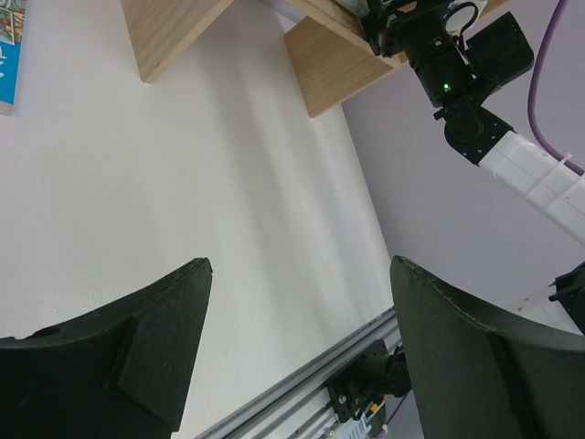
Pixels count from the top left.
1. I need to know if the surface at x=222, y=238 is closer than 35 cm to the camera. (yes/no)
no
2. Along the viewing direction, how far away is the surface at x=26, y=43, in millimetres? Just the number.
365
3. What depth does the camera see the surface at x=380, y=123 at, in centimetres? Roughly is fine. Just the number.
89
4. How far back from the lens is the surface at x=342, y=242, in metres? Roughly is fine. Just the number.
0.72
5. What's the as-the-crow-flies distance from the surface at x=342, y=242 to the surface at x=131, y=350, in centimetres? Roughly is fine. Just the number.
65
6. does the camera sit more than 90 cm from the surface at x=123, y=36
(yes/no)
no
